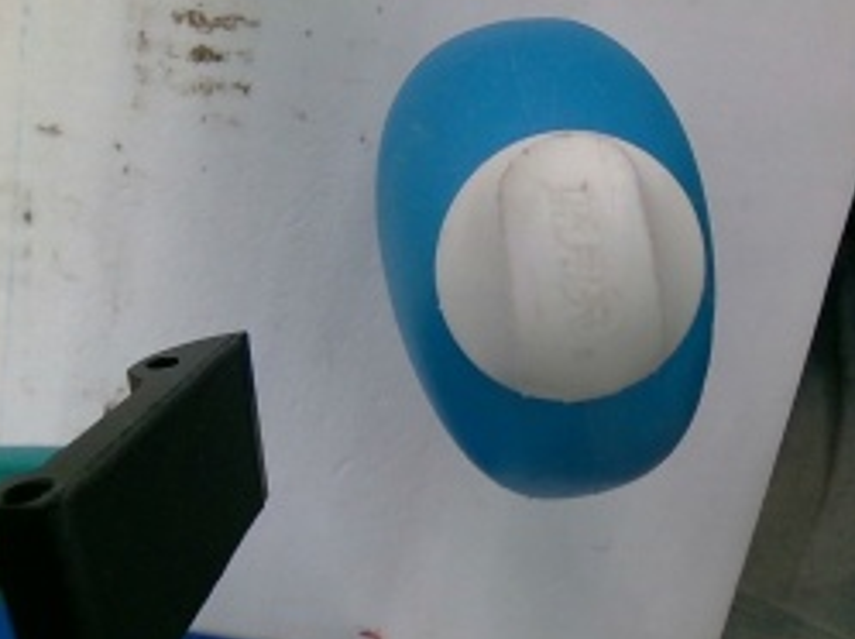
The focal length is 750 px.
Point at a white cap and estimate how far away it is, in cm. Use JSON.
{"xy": [568, 252], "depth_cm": 8.0}
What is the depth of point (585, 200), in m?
0.078
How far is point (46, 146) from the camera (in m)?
0.258
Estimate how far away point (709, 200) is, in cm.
27.6
